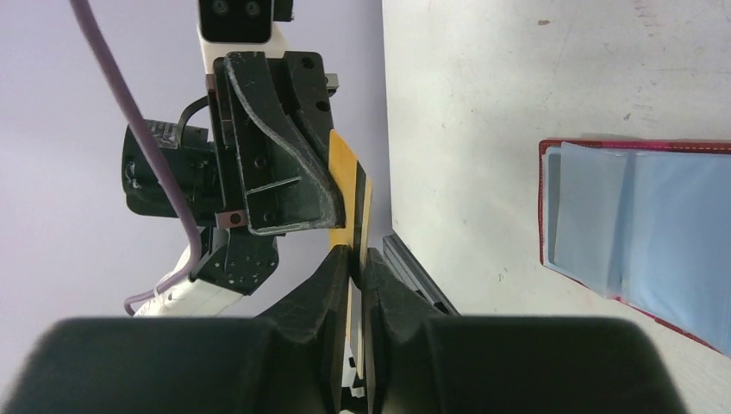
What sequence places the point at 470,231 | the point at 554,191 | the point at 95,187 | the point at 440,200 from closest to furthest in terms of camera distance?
the point at 554,191 → the point at 470,231 → the point at 440,200 → the point at 95,187

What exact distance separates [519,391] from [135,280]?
2.617 feet

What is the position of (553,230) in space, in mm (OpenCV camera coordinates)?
(146, 19, 284)

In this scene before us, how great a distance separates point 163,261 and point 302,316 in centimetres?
71.8

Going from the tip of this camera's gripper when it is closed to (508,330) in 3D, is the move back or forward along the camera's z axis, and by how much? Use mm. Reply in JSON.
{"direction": "back", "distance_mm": 117}

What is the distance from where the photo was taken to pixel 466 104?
15.77 inches

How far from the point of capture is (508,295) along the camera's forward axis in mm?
379

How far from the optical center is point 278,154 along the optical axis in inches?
7.63

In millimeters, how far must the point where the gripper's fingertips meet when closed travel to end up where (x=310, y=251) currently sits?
648

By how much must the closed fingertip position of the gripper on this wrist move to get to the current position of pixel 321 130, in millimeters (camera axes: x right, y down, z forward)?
(-17, -55, 34)

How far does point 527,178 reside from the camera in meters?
0.32

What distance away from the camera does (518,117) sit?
0.32 meters

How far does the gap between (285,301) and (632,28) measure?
244 millimetres

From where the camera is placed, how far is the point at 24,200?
602 millimetres

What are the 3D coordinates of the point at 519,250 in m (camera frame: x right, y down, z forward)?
(0.146, 0.041, 0.348)

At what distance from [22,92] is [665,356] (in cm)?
82.2

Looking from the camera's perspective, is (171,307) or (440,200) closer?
(171,307)

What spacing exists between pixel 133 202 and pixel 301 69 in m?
0.17

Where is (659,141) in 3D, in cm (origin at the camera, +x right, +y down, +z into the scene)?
(16.5, -3.6, 20.5)

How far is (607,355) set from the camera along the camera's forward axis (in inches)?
1.21

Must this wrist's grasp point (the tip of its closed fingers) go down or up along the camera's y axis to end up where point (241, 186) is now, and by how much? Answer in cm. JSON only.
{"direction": "up", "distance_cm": 2.9}

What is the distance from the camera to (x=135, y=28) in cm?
57.6

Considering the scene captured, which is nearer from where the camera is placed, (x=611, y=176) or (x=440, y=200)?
(x=611, y=176)

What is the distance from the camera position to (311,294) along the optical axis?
91 mm

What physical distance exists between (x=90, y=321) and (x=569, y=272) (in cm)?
30.1

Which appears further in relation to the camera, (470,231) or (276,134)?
(470,231)

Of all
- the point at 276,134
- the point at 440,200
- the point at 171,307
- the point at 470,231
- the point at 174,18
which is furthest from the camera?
the point at 174,18
